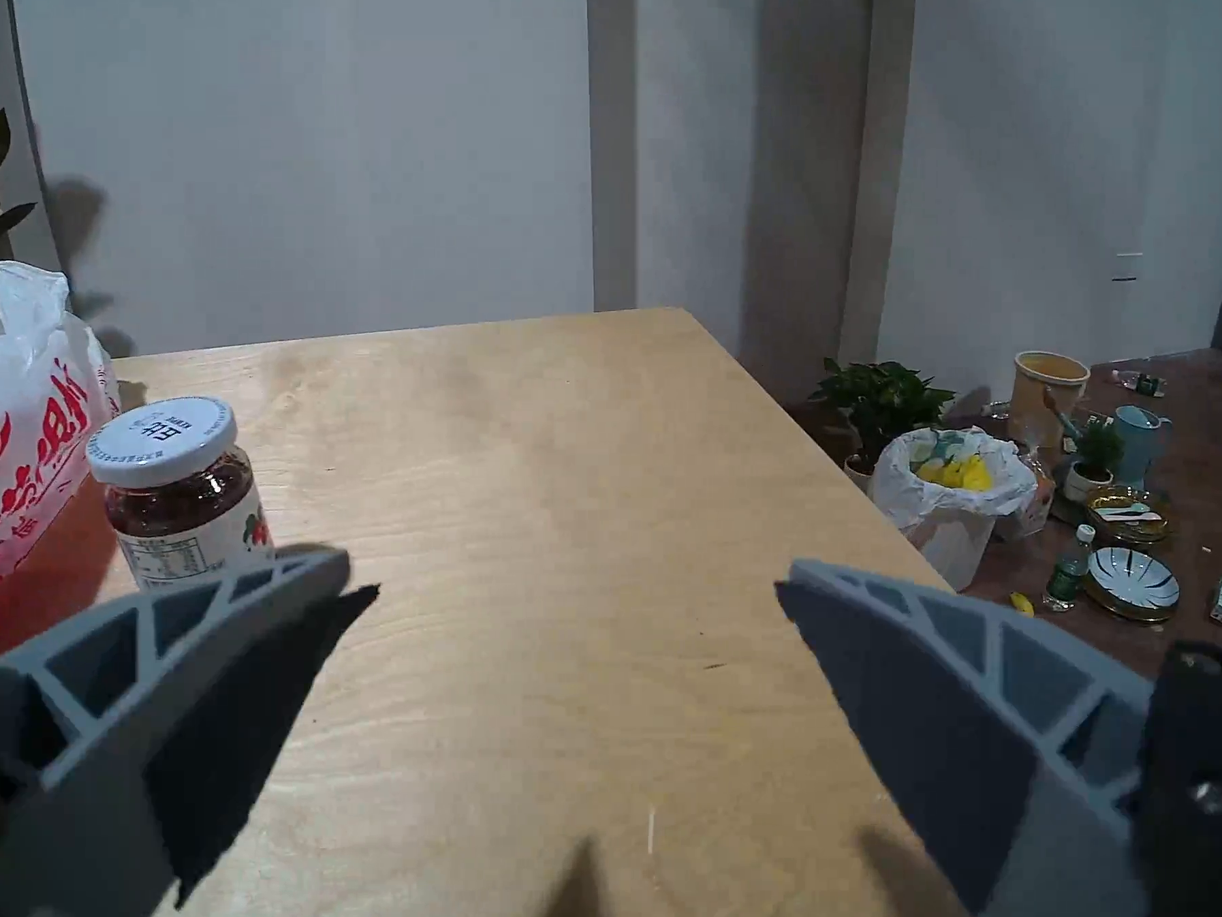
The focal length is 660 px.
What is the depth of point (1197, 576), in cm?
120.5
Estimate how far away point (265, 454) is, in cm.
39.9
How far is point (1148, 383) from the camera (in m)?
1.947
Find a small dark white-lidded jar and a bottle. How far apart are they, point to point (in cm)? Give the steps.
Small dark white-lidded jar: at (173, 469), depth ≈ 22.7 cm
Bottle: at (1075, 563), depth ≈ 125.7 cm
Offset in the image plane ≈ 125.8 cm
Depth offset = 125.7 - 22.7 = 103.0 cm
Straight-line distance = √(offset in the image plane² + depth offset²) = √(125.8² + 103.0²) = 162.6 cm
